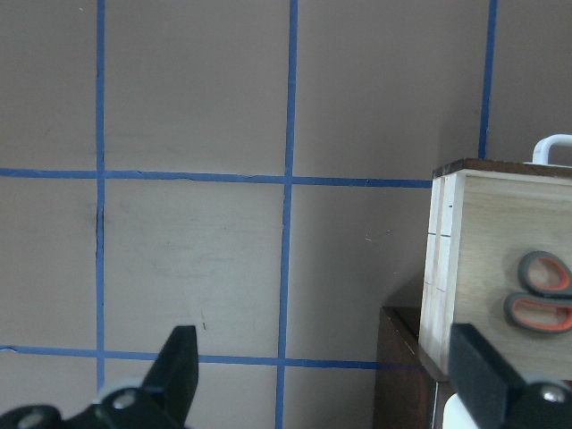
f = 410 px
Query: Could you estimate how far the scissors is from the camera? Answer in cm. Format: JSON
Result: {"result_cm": 39.2}
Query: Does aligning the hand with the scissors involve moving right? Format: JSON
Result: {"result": true}
